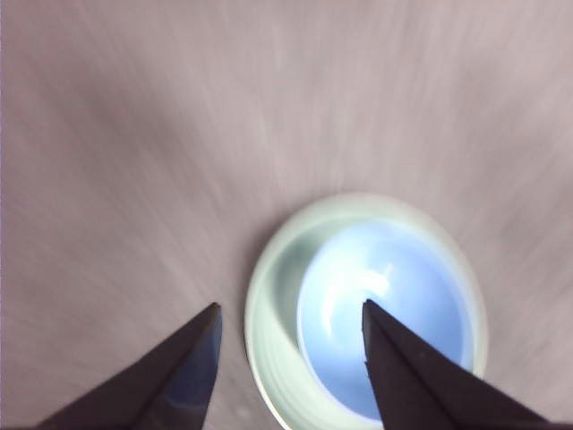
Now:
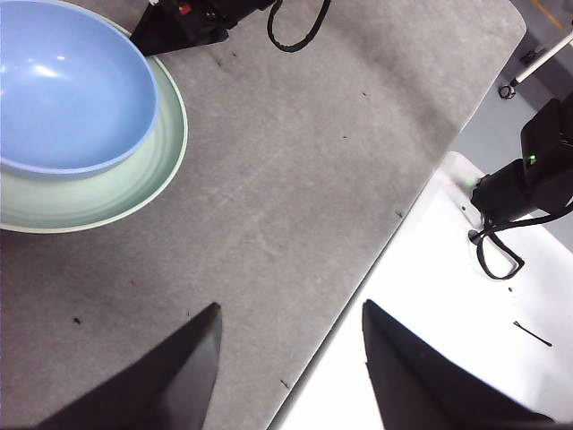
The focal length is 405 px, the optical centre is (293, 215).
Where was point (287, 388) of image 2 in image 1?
out of view
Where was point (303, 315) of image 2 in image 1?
out of view
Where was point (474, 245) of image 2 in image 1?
out of view
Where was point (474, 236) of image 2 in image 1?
out of view
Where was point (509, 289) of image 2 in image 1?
out of view
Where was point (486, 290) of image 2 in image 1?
out of view
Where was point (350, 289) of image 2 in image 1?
out of view
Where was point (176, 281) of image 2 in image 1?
out of view
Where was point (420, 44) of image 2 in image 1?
out of view
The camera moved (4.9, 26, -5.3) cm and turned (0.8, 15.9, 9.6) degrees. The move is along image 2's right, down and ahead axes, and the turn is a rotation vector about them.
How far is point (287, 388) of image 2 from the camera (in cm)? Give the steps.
Same point in image 1: out of view, so can't triangulate
Estimated depth ≈ 32.1 cm
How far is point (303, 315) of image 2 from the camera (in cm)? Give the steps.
Same point in image 1: out of view, so can't triangulate
Estimated depth ≈ 35.2 cm
